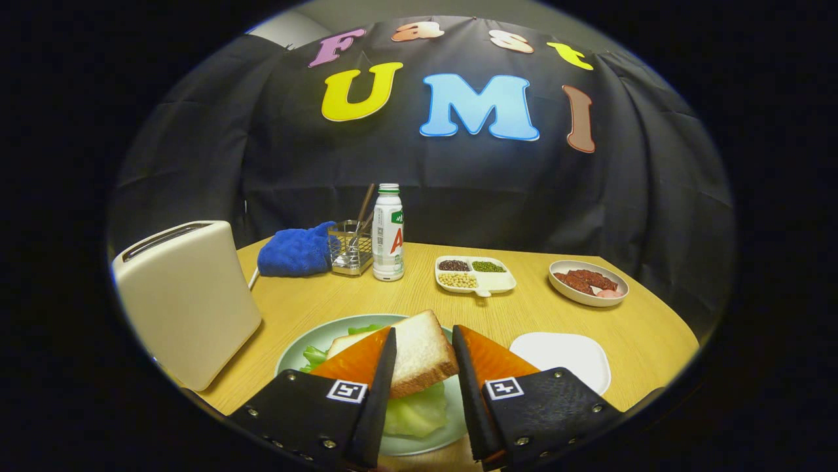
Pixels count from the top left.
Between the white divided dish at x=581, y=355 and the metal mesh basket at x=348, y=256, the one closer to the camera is the white divided dish.
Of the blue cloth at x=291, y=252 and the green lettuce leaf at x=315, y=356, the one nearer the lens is the green lettuce leaf.
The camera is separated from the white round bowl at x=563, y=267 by 18.3 in.
